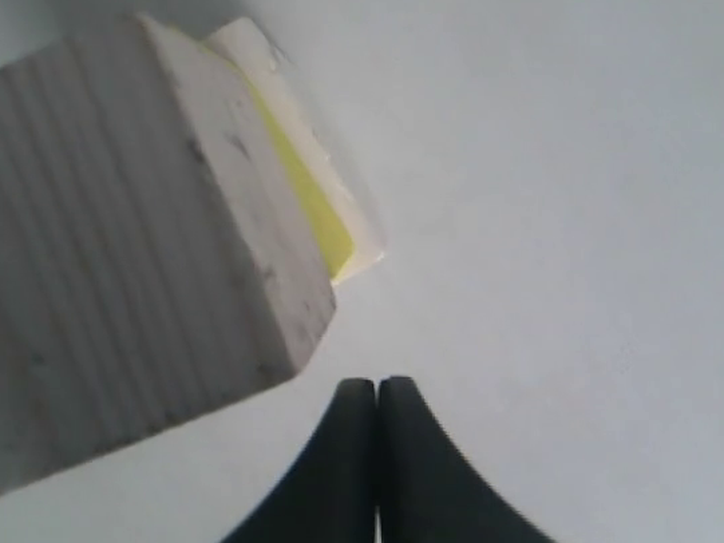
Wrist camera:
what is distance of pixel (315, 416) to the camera Around 283 millimetres.
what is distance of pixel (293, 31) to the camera Around 264 millimetres.
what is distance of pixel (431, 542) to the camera Around 70 millimetres.
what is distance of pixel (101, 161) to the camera Around 85 millimetres.
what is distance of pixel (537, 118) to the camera Around 260 millimetres.
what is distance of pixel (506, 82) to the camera Around 260 millimetres.
